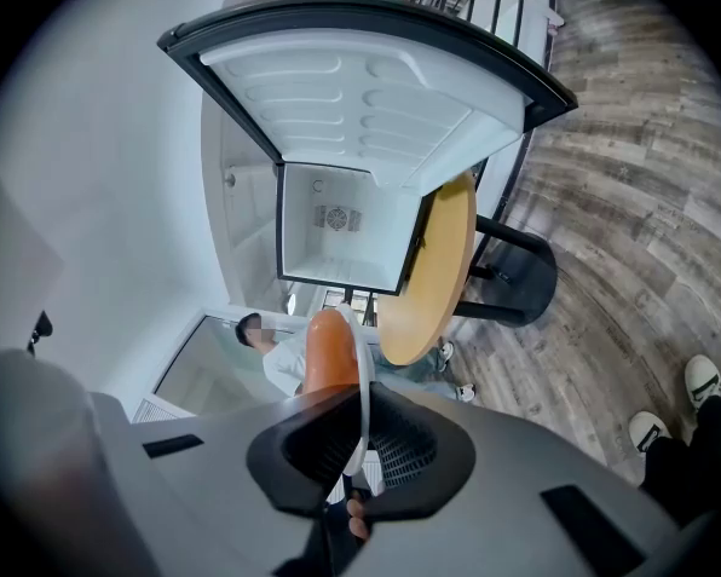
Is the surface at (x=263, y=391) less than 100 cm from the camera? No
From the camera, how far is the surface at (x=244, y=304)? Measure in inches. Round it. Roughly 81 in
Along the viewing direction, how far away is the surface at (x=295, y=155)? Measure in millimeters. Roughly 387 mm
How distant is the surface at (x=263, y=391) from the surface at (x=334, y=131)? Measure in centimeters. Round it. Roughly 212 cm
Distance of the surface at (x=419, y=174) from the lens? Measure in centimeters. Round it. Roughly 39 cm
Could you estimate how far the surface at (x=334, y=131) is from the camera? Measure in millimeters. Roughly 284 mm
